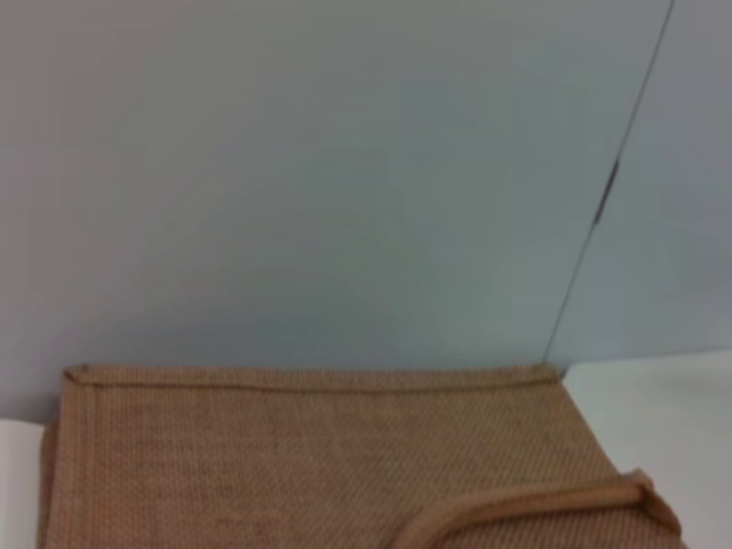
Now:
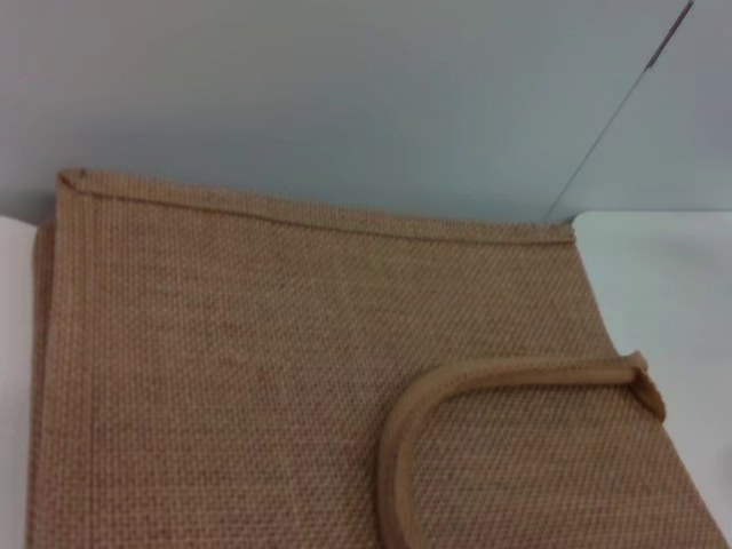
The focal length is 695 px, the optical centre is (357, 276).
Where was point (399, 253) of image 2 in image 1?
[388, 406]
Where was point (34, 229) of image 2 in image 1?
[42, 428]
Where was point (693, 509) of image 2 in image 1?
out of view
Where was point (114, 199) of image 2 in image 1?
[114, 387]
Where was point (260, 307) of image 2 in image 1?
[254, 467]
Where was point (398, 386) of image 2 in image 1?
[399, 527]
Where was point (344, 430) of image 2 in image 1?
out of view
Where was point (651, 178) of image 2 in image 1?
[632, 325]
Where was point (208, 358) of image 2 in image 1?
[205, 519]
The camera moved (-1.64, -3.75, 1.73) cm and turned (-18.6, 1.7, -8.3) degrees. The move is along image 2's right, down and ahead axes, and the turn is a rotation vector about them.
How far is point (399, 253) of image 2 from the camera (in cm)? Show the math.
Match in image 1: (388, 406)
Lens distortion: small
With the camera's turn undone = (388, 406) rotated by (18.6, -1.7, 8.3) degrees = (365, 181)
Disparity in y = 181 - 253 = -72 px
Pixels from centre = 181 - 276 = -95 px
Depth = (focal length * move down - pixels from centre * move ahead) / disparity = (695 * (-3.75) - (-95) * 1.73) / (-72) = (-2606.25 - (-164.35)) / (-72) = -2441.9 / (-72) = 33.9 cm
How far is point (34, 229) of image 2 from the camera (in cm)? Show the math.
Match in image 1: (42, 428)
Lens distortion: small
With the camera's turn undone = (42, 428) rotated by (18.6, -1.7, 8.3) degrees = (17, 152)
Disparity in y = 152 - 229 = -77 px
Pixels from centre = 152 - 276 = -124 px
Depth = (focal length * move down - pixels from centre * move ahead) / disparity = (695 * (-3.75) - (-124) * 1.73) / (-77) = (-2606.25 - (-214.52)) / (-77) = -2391.73 / (-77) = 31.1 cm
